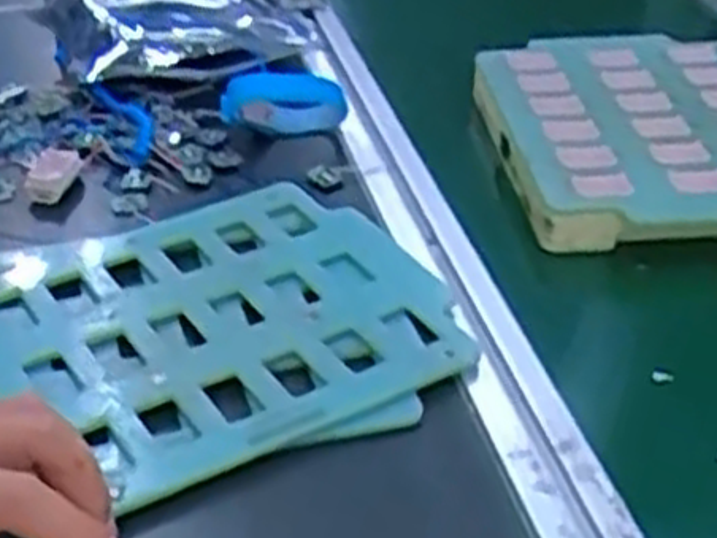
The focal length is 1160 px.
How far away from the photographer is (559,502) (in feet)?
1.60

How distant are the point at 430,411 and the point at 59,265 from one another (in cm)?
21.9

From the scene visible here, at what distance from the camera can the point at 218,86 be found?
2.473 ft

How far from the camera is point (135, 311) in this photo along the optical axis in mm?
574

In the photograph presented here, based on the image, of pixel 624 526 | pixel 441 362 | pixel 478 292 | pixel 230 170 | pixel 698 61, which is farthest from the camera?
pixel 698 61

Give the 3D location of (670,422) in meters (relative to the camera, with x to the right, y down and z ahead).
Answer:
(0.202, 0.100, 0.774)

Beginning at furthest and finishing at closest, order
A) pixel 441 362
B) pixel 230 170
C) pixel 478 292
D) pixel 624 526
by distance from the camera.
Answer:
pixel 230 170 → pixel 478 292 → pixel 441 362 → pixel 624 526

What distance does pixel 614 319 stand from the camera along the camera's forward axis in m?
0.72

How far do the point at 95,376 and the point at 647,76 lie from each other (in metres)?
0.44

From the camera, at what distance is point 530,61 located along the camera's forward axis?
2.630 feet

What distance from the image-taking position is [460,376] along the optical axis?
1.748 feet

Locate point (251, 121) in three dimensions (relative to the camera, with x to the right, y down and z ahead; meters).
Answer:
(-0.068, -0.093, 0.732)

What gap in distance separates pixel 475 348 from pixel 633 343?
20.8 cm

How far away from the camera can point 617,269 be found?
675 millimetres

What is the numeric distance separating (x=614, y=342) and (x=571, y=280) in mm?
57

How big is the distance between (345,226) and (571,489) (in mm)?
207

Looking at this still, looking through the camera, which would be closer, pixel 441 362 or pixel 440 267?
pixel 441 362

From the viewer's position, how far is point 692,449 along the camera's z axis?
31.27 inches

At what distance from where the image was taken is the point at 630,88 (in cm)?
77.0

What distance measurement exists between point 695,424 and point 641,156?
19.6 cm

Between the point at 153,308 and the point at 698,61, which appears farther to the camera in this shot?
the point at 698,61

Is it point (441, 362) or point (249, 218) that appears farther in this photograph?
point (249, 218)

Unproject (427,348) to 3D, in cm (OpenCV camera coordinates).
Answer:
(3.2, 3.7, 54.8)
